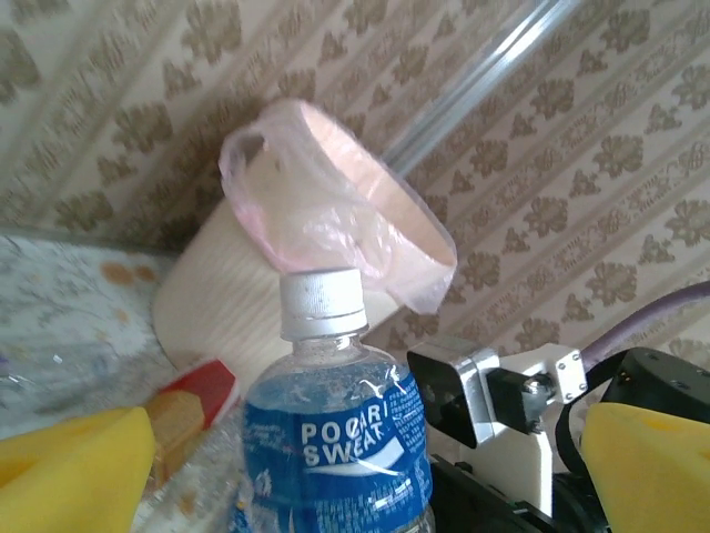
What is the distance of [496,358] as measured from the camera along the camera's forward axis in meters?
0.186

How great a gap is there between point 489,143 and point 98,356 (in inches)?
25.74

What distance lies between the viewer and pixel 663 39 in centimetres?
63.6

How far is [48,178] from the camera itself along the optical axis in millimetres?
467

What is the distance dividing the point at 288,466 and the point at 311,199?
26.6cm

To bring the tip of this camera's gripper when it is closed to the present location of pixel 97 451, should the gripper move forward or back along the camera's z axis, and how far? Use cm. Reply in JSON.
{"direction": "back", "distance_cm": 1.9}

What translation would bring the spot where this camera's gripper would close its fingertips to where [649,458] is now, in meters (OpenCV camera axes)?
(0.049, -0.001, -0.019)

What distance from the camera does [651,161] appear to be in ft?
2.060

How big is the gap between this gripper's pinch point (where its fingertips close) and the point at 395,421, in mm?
56

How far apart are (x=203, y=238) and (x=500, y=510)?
1.366ft

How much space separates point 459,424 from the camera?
19.0 centimetres

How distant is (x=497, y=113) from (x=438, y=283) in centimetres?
42.4

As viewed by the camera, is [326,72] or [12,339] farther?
[326,72]

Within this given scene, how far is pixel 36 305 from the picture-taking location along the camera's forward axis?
0.420 metres

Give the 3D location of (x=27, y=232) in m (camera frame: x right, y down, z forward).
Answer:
(-0.369, -0.038, 0.476)

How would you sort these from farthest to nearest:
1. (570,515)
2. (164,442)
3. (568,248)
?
(568,248) > (164,442) > (570,515)

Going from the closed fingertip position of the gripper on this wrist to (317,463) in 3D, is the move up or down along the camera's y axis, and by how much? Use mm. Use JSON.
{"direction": "down", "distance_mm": 29}

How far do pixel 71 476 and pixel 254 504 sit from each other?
0.097m

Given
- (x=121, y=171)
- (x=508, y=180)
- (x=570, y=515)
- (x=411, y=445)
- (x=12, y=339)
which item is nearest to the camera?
(x=411, y=445)

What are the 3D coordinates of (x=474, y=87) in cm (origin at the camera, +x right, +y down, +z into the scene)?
(20.1, -31.3, 74.8)

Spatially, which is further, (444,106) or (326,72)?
(444,106)

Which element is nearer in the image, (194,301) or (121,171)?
(194,301)

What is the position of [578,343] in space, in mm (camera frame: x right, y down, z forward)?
(332, 116, 649)

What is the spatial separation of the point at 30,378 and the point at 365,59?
531mm

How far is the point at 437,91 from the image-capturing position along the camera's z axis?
743mm

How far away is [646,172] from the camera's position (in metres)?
0.629

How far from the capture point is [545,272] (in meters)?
0.681
